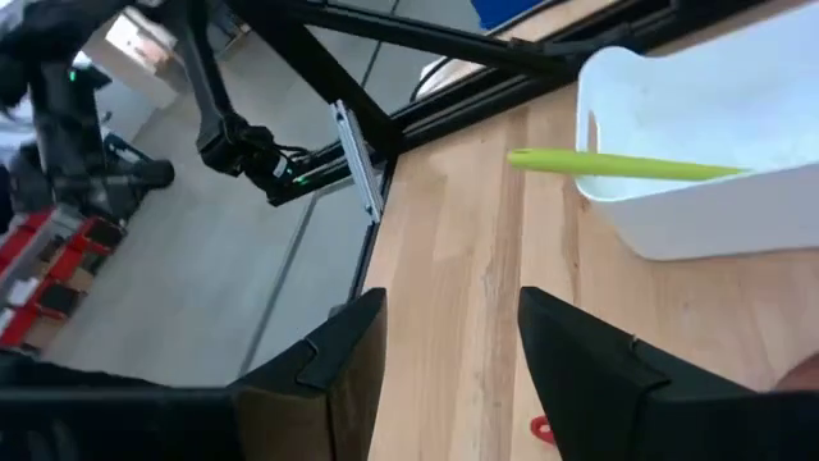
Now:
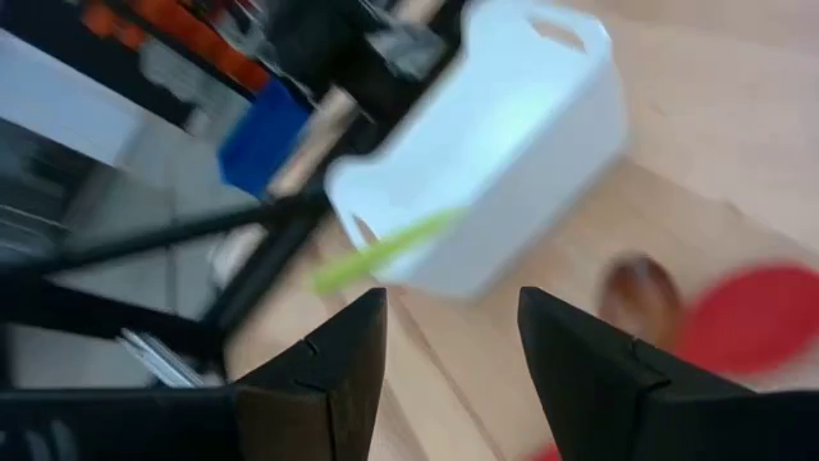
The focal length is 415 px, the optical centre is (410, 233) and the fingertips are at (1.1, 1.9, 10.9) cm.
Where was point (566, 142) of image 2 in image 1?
out of view
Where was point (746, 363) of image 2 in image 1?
out of view
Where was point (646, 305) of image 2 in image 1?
out of view
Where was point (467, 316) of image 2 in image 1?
[634, 272]
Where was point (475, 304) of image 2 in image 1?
[650, 267]
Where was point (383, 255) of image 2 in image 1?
[599, 172]
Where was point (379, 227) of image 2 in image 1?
[607, 141]
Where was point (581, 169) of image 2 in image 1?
out of view
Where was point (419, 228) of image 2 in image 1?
[656, 168]
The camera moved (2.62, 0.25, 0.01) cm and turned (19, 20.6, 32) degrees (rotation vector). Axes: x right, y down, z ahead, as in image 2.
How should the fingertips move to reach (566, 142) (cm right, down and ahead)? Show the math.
Same point in image 1: out of view, so can't triangulate
Depth ≈ 23.6 cm
Right of the camera = (x − centre x) × depth ÷ focal length = (566 − 410) × 23.6 ÷ 415 = 8.9 cm
Down from the camera = (y − centre y) × depth ÷ focal length = (142 − 233) × 23.6 ÷ 415 = -5.2 cm
Offset = (right, down, depth) − fingertips = (8.9, -5.2, 23.6) − (1.1, 1.9, 10.9) = (7.8, -7.1, 12.7) cm
If I closed now, would that point be between the fingertips? no
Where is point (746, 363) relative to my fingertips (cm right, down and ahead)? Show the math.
Same point in image 1: out of view, so can't triangulate
Depth ≈ 18.2 cm
Right of the camera ≈ 14.9 cm
Down from the camera ≈ 5.8 cm
Offset = (right, down, depth) − fingertips = (14.9, 5.8, 18.2) − (1.1, 1.9, 10.9) = (13.8, 3.9, 7.3) cm
If I closed now, would that point be between the fingertips? no
